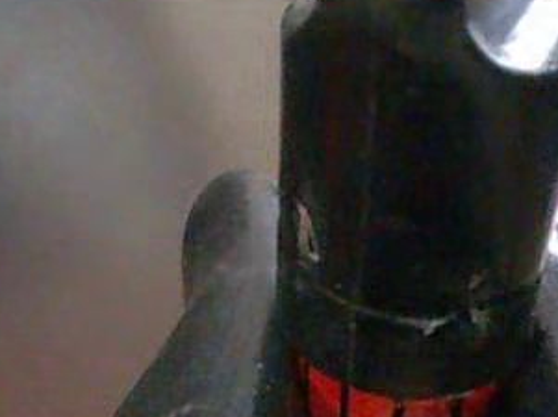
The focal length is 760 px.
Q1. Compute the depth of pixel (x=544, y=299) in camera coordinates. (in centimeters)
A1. 7 cm

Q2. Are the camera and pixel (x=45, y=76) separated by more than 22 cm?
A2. yes

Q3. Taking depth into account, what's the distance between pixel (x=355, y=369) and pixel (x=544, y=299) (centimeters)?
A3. 2 cm

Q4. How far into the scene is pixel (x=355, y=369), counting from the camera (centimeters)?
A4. 6 cm

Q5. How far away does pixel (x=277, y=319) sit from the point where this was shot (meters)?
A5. 0.07 m

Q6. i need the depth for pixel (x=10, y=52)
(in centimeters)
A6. 48 cm

